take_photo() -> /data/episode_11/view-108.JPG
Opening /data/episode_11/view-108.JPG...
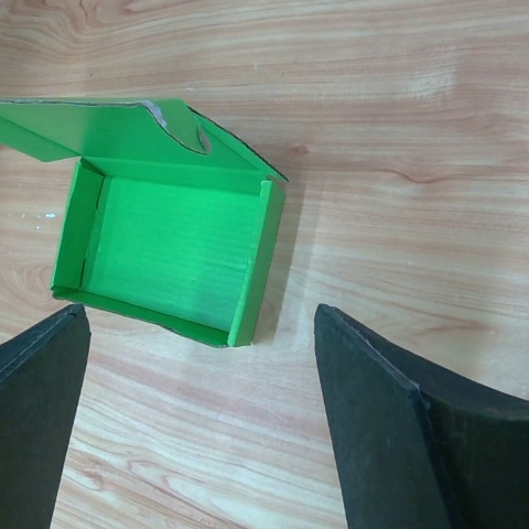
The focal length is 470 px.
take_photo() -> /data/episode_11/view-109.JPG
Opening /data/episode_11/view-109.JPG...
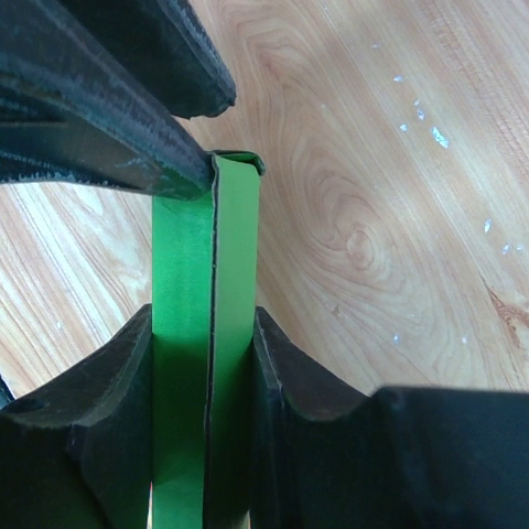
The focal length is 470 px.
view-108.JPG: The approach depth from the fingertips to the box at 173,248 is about 0.098m.
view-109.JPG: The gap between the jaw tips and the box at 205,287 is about 0.051m.
